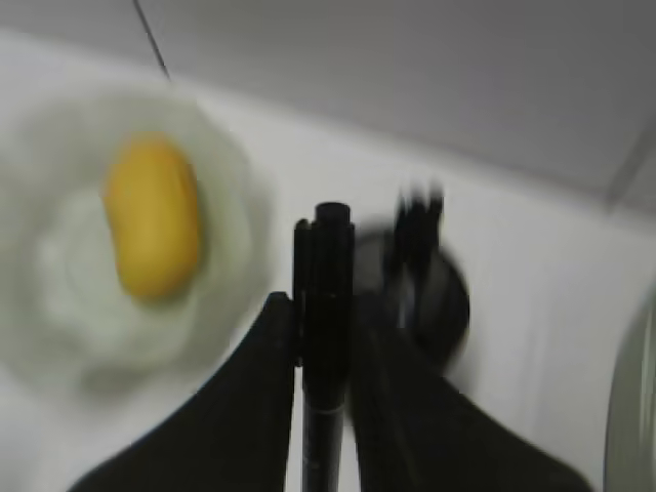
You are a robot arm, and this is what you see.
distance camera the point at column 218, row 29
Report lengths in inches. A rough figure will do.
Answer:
15 in
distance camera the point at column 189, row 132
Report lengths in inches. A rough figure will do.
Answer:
18 in
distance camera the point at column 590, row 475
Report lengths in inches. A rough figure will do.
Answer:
12 in
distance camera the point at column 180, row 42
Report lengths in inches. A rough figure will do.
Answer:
16 in
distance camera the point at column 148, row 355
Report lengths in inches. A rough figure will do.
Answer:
14 in
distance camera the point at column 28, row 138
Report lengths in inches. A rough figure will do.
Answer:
18 in
